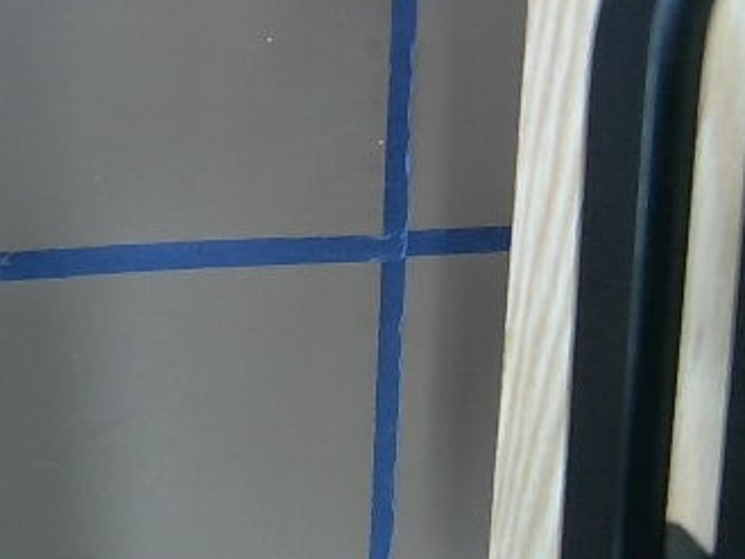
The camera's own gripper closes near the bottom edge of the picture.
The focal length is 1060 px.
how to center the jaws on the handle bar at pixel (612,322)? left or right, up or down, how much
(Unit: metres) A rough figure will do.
0.03 metres to the right / 0.04 metres up
